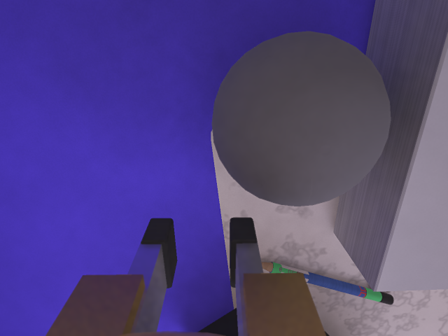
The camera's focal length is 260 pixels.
[request] Say the move that gets the fingers lined up with the pen.
[reply] Right: 84 mm / down: 68 mm.
[request] Which one are the fingertips closer to: the surface at (330, 269) or the ball?
[reply] The ball.
[request] what's the in-plane offset to the surface at (174, 280) from the tool tip's line
[reply] Left: 25 mm / down: 69 mm.
[request] if the hand moves 20 mm straight ahead, does it still fall short of the pen
[reply] Yes.
[request] To aim at the surface at (418, 334), where should the TCP go, across and up or down?
[reply] Right: 169 mm / down: 134 mm.
[request] Could you estimate how far the surface at (174, 280) is from the camera?
[reply] ~181 mm.
